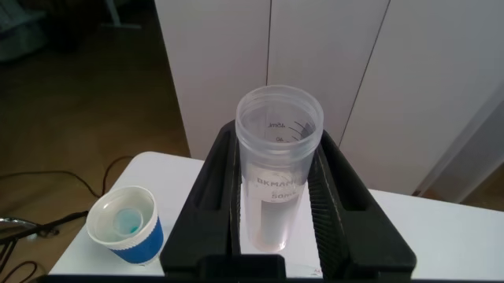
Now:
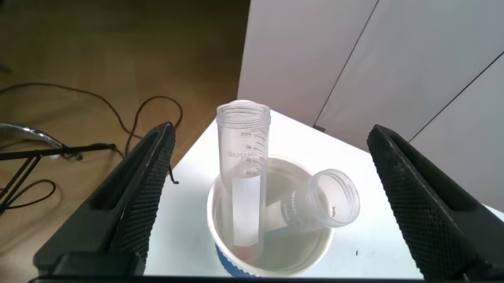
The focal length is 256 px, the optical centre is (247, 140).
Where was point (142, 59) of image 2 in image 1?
[101, 128]
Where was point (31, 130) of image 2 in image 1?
[6, 219]
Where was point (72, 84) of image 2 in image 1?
[39, 167]
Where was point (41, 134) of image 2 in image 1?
[15, 221]
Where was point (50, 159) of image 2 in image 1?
[27, 241]
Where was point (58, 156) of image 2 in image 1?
[35, 235]
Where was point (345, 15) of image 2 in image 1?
[246, 56]
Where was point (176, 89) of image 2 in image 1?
[136, 146]
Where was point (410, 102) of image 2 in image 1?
[324, 107]
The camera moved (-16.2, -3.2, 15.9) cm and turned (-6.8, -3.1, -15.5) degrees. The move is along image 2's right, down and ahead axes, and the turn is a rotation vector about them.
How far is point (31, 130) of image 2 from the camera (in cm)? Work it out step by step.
In image 1: (6, 219)
Lens distortion: small
With the camera's turn undone = (6, 219) rotated by (6.8, 3.1, 15.5) degrees = (26, 124)
Disparity in y = 124 - 130 = -6 px, too small to triangulate
Estimated depth ≈ 100.4 cm
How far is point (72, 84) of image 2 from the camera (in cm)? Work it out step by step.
In image 1: (39, 167)
Lens distortion: small
With the camera's turn undone = (39, 167) rotated by (6.8, 3.1, 15.5) degrees = (64, 84)
Disparity in x = 64 - 72 = -8 px, too small to triangulate
Estimated depth ≈ 134.2 cm
